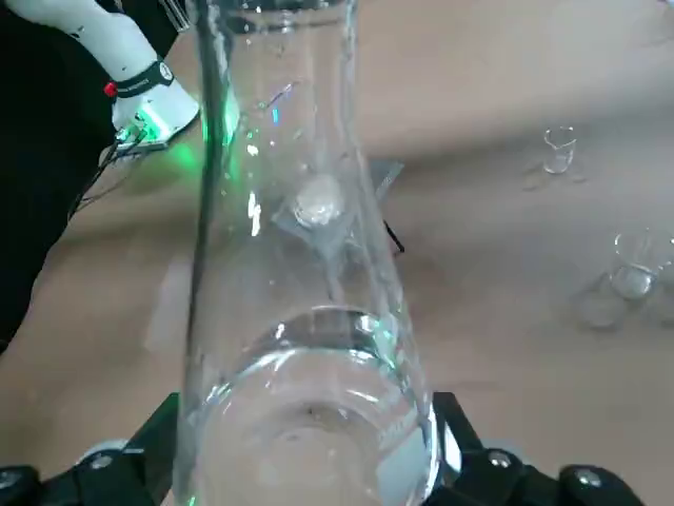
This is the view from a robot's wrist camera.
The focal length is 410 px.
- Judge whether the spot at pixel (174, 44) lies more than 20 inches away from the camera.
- Yep
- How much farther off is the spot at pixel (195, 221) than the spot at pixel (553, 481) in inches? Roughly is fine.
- Roughly 25 inches.
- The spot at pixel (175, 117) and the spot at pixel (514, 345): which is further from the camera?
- The spot at pixel (175, 117) is more distant.
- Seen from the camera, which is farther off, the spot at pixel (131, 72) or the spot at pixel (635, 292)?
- the spot at pixel (131, 72)
